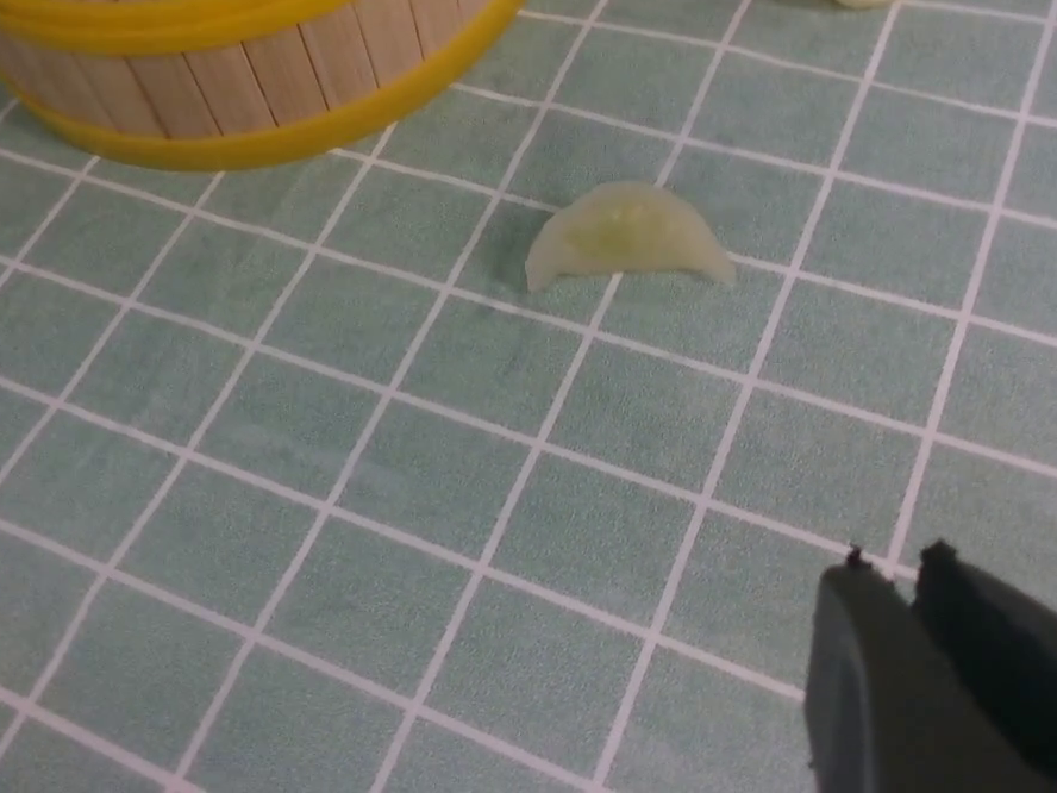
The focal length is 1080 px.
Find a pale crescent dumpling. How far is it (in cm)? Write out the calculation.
Pixel: (631, 229)
Opposite edges: (536, 238), (712, 232)
Apparent span = sqrt((712 - 536)**2 + (238 - 232)**2) = 176 px
True span ~ 5.2 cm
Distance from the camera = focal length * true span / apparent span = 1080 * 5.2 / 176 = 31.9 cm
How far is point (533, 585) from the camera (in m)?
0.287
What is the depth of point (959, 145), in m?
0.339
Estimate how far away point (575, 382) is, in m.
0.316
